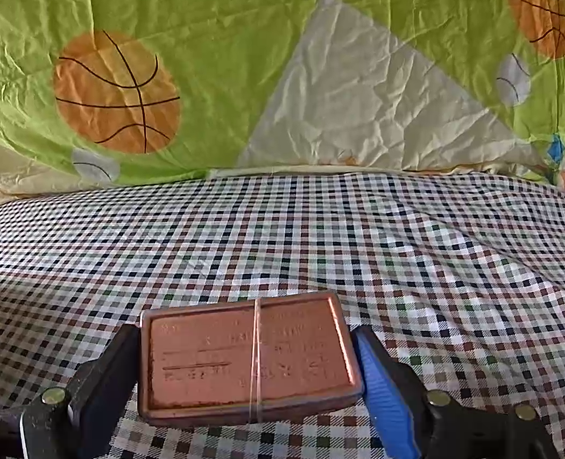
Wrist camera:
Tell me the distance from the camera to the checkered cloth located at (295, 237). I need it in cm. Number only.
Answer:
28.7
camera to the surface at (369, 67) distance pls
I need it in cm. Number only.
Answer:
31.8
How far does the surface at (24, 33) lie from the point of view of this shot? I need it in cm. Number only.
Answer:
24.7
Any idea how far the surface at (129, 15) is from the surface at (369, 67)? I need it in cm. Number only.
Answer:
25.9
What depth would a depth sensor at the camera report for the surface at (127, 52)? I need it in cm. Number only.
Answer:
28.8
